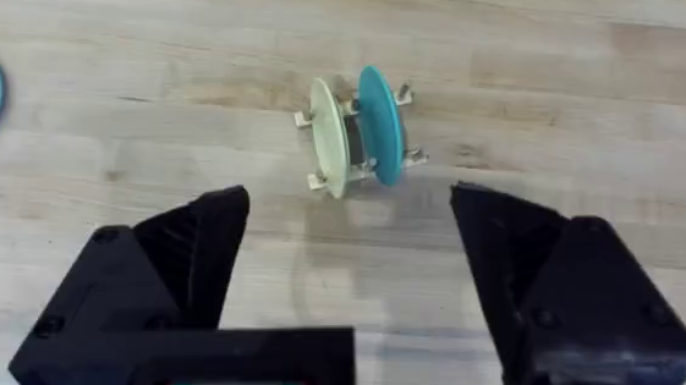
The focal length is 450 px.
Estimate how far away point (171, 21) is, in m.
0.493
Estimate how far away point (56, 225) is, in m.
0.464
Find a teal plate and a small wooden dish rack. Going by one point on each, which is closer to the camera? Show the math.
Teal plate: at (380, 126), depth ≈ 41.1 cm
Small wooden dish rack: at (305, 119), depth ≈ 46.9 cm
Depths: 41.1 < 46.9
Closer to the camera: teal plate
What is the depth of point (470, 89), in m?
0.497
